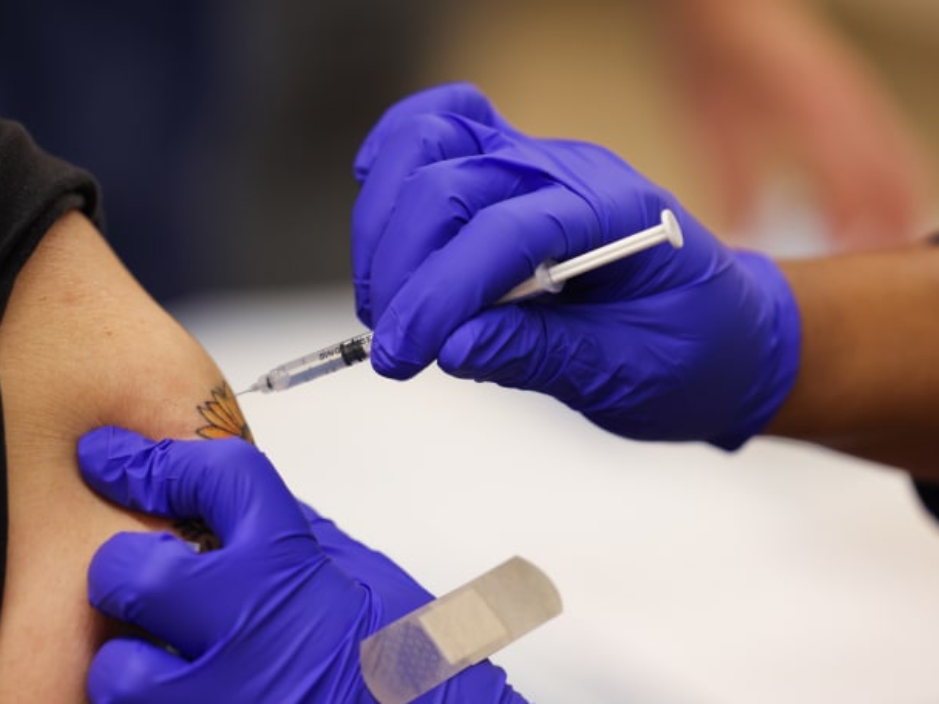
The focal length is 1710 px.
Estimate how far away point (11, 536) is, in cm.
48.9
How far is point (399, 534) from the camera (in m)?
0.733
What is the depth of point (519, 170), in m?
0.567
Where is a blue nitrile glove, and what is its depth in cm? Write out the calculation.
Location: (601, 320)
Opposite edges: (357, 175), (786, 391)
Apparent size = √((786 − 357)² + (391 − 175)²) = 480 px
Real size ≈ 16.1 cm
Distance = focal length × real size ÷ apparent size = 1710 × 16.1 ÷ 480 = 57.4 cm
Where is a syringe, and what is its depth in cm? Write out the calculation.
Location: (524, 291)
Opposite edges: (240, 392), (678, 226)
Apparent size = √((678 − 240)² + (392 − 226)²) = 468 px
Real size ≈ 15.2 cm
Distance = focal length × real size ÷ apparent size = 1710 × 15.2 ÷ 468 = 55.5 cm
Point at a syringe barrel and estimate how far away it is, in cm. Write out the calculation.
Location: (320, 362)
Opposite edges: (267, 383), (372, 340)
Apparent size = √((372 − 267)² + (383 − 340)²) = 113 px
Real size ≈ 3.7 cm
Distance = focal length × real size ÷ apparent size = 1710 × 3.7 ÷ 113 = 56.0 cm
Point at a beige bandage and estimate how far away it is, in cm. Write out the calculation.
Location: (456, 632)
Opposite edges: (366, 683), (549, 579)
Apparent size = √((549 − 366)² + (683 − 579)²) = 210 px
Real size ≈ 6.4 cm
Distance = focal length × real size ÷ apparent size = 1710 × 6.4 ÷ 210 = 52.1 cm
